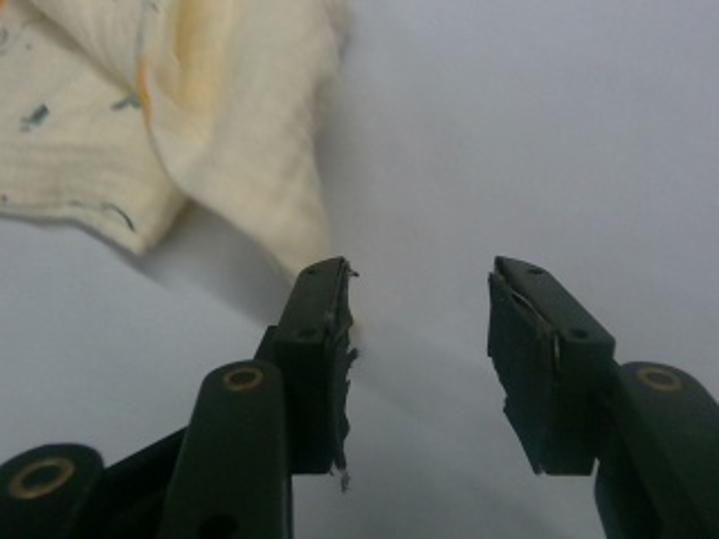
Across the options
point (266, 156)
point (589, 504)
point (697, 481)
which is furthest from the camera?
point (266, 156)

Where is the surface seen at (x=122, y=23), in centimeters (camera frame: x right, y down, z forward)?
(-10.0, -10.4, 20.9)

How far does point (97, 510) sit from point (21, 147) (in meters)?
0.211

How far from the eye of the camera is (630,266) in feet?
0.509

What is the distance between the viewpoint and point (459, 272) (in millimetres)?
163

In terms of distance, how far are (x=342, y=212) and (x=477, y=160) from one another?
53mm

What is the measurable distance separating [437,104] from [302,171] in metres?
0.064

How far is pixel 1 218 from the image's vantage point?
202 mm

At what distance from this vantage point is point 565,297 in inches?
3.31

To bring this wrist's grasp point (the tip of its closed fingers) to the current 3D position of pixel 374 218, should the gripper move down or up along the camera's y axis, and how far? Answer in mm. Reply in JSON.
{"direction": "up", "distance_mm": 25}

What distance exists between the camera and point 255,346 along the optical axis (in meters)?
0.165

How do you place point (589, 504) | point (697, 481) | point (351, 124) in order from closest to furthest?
point (697, 481), point (589, 504), point (351, 124)

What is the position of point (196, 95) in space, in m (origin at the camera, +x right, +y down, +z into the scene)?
(-0.060, -0.065, 0.184)

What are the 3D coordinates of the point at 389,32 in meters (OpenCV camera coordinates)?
(0.013, -0.100, 0.204)

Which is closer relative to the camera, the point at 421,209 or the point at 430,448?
the point at 430,448

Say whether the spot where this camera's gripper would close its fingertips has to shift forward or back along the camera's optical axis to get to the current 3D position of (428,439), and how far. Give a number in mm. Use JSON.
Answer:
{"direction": "forward", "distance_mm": 35}

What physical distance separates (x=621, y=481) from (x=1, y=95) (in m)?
0.279

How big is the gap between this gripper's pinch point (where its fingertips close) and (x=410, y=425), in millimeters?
55

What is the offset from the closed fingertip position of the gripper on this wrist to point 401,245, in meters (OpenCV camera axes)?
(0.001, -0.015, 0.058)

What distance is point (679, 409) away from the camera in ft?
0.201

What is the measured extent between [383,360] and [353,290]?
0.085 ft

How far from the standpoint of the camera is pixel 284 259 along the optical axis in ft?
0.514

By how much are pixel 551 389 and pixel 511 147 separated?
12.4 cm

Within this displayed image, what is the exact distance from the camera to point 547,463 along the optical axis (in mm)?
76

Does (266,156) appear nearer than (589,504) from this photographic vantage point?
No

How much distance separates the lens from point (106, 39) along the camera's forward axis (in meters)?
0.212

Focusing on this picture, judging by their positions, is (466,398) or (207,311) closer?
(466,398)
